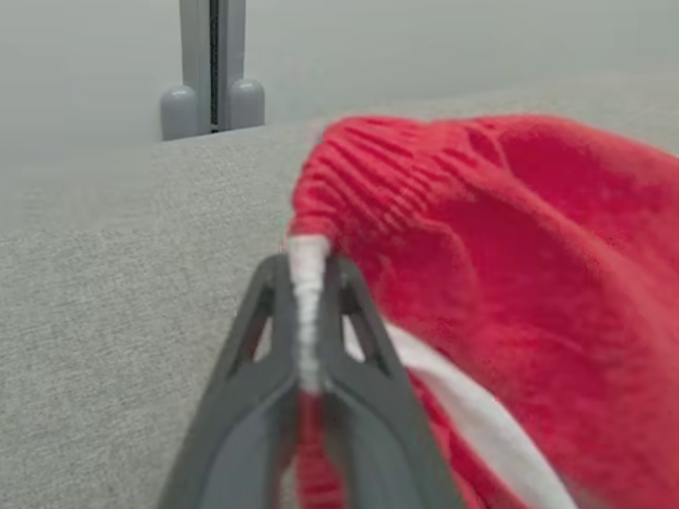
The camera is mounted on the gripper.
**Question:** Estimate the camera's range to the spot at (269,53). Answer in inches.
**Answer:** 27.0in

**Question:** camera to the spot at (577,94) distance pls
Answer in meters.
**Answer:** 0.467m

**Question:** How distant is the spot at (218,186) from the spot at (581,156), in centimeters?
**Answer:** 17.5cm

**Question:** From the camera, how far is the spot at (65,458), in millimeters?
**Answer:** 199mm

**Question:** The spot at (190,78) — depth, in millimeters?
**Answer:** 666mm

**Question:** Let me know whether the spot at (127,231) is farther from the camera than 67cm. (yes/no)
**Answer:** No

